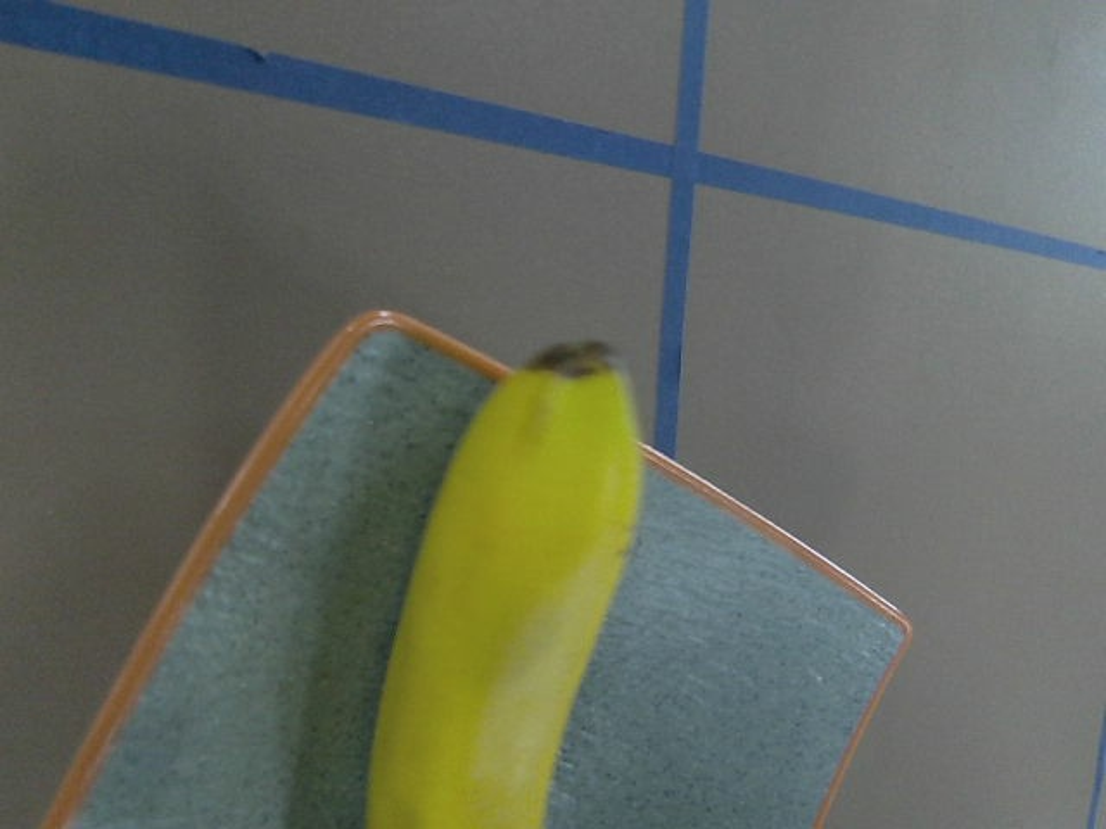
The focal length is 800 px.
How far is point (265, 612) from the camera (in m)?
0.151
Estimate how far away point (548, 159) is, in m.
0.235
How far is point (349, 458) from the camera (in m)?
0.152
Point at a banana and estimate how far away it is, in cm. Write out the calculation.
Location: (531, 522)
Edges: (415, 564), (603, 623)
Apparent size = sqrt((603 - 415)^2 + (623 - 564)^2) = 197 px
Physical size: about 4.1 cm
Distance from the camera = focal length * physical size / apparent size = 800 * 4.1 / 197 = 16.6 cm
